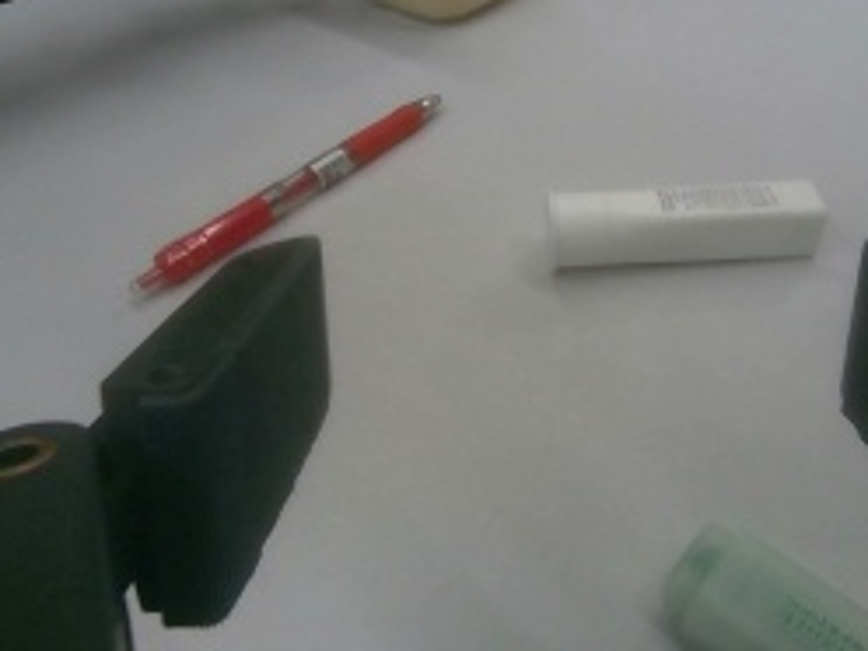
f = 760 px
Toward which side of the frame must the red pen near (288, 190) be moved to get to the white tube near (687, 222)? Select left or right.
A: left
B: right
B: right

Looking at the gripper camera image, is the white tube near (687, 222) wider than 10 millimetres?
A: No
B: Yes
B: Yes

